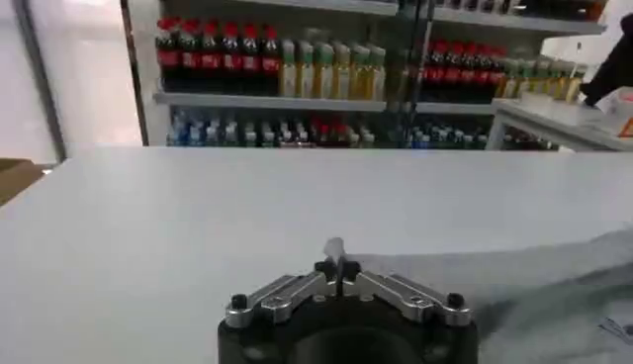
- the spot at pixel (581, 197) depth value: 0.489 metres.
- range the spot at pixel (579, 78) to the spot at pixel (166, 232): 1.863 metres.
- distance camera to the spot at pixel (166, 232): 0.329 metres.
